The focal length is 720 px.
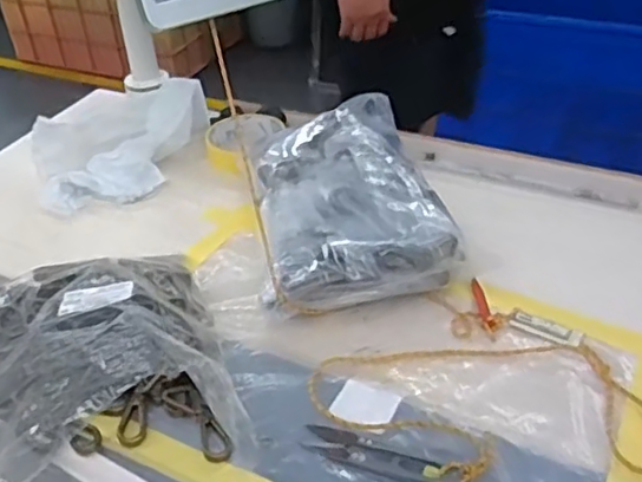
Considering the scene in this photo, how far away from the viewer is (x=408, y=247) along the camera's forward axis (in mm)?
555

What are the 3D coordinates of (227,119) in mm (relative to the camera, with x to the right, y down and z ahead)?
(-108, -139, 827)

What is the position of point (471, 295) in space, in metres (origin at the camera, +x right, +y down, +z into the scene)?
(0.120, 0.044, 0.588)

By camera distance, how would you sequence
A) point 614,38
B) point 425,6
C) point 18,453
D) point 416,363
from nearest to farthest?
point 18,453 → point 416,363 → point 425,6 → point 614,38

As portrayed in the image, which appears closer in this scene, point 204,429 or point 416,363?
point 204,429

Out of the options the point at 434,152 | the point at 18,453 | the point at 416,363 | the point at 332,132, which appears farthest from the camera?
the point at 434,152

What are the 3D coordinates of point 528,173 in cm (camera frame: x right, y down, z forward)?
(20.5, -6.7, 72.6)

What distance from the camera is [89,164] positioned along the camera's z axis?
749mm

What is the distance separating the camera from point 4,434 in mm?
462

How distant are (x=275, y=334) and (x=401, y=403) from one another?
4.84 inches

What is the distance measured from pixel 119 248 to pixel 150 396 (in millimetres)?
222

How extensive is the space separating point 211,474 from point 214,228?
292 mm

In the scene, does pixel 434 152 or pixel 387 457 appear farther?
pixel 434 152

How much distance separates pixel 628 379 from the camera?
52.0cm

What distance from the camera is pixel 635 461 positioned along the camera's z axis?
0.46 metres

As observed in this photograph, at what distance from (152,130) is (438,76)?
1.12 meters

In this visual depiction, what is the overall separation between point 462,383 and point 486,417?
0.106 ft

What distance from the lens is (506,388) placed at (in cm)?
51.4

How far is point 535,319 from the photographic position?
55.9cm

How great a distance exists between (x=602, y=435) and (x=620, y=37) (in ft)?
5.36

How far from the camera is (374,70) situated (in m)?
1.85

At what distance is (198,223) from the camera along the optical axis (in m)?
0.71

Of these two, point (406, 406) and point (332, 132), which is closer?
point (406, 406)
